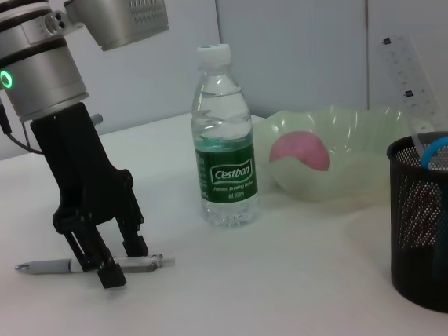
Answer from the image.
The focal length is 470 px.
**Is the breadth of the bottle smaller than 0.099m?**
Yes.

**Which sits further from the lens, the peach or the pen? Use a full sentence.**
For the pen versus the peach, the deeper object is the peach.

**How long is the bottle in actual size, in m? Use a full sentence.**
The longest side of the bottle is approximately 0.179m.

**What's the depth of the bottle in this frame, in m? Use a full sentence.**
In this image, the depth of the bottle is roughly 0.447m.

